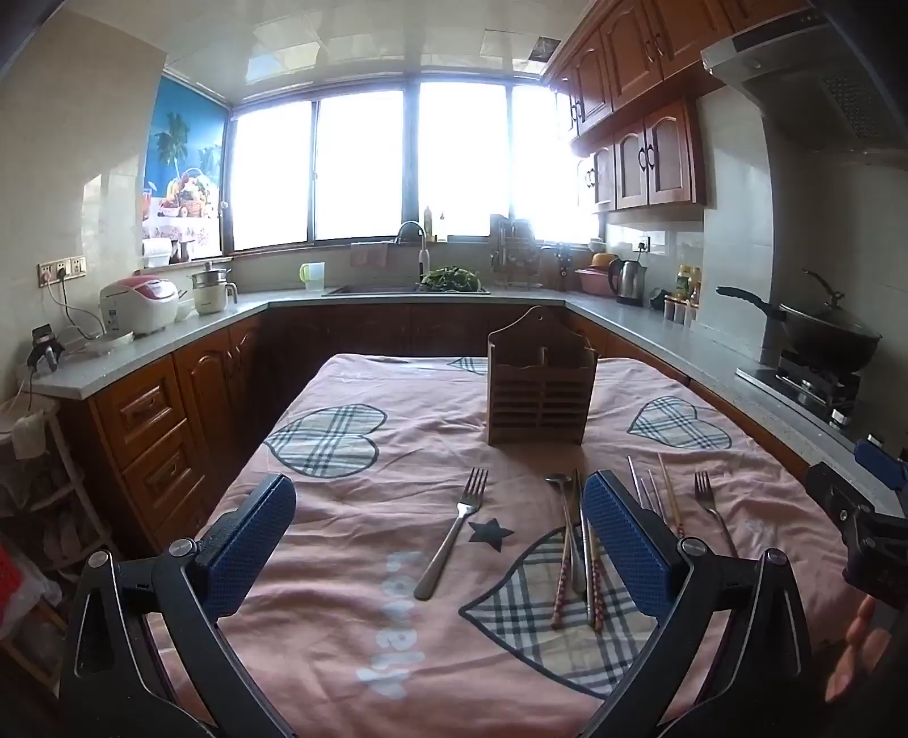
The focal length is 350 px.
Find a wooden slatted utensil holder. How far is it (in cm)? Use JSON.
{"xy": [540, 365], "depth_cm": 44.5}
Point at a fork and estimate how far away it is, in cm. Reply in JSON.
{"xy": [471, 500], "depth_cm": 36.1}
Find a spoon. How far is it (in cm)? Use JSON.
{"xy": [578, 577], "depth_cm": 25.3}
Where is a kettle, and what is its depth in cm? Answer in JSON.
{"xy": [625, 275], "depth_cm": 150.2}
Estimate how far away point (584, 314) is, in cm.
131.0
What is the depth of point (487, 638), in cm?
20.3
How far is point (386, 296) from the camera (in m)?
1.521
